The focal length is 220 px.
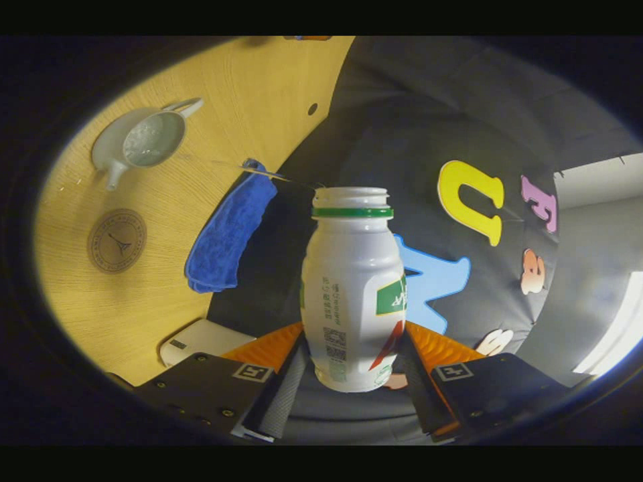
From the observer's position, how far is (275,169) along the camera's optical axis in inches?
20.42

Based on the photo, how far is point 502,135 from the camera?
0.415 metres

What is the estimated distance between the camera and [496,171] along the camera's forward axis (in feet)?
1.496

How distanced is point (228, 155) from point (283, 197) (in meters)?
0.230

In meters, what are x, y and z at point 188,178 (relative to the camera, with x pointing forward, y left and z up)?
(0.251, 0.193, 0.100)

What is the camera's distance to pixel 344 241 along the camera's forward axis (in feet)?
0.291

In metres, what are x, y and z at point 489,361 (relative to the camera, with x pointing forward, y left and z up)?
(0.056, -0.070, -0.060)

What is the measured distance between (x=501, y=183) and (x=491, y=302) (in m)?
0.417

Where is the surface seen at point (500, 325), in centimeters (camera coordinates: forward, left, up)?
(45.3, -56.1, -31.1)

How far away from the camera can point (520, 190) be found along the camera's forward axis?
45.2 centimetres

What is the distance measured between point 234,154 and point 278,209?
22.3 cm

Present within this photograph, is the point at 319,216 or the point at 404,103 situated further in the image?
the point at 404,103

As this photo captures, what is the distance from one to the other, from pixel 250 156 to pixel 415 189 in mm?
418

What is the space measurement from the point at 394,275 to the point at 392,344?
5.2cm

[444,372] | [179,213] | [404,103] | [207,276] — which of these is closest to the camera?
[444,372]

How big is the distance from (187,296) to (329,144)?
540mm

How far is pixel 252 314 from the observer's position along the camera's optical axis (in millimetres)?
498

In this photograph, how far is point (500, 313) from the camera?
0.449 meters

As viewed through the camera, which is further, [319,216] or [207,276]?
[207,276]

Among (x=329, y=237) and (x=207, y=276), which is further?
(x=207, y=276)

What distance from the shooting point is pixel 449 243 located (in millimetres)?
486

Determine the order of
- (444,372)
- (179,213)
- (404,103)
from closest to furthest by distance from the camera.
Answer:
(444,372) → (179,213) → (404,103)

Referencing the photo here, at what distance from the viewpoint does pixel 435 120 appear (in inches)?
17.98
